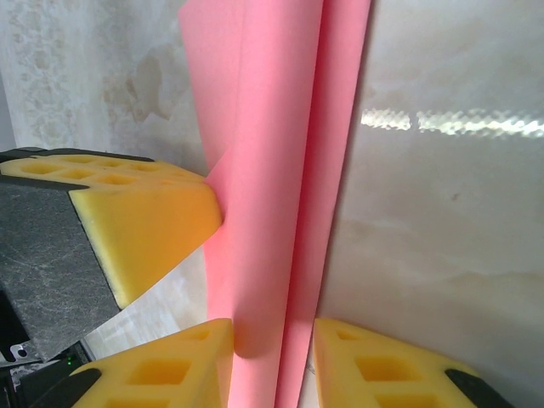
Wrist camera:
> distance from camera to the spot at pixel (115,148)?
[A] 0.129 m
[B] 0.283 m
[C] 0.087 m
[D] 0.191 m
D
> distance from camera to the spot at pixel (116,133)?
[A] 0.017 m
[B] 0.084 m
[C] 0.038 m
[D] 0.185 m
D
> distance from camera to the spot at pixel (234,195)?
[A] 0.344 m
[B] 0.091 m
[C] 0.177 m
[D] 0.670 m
B
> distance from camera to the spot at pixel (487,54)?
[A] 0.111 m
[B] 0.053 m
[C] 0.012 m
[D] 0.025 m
B
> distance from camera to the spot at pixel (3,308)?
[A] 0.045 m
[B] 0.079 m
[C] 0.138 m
B
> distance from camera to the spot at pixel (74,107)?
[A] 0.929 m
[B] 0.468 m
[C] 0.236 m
C
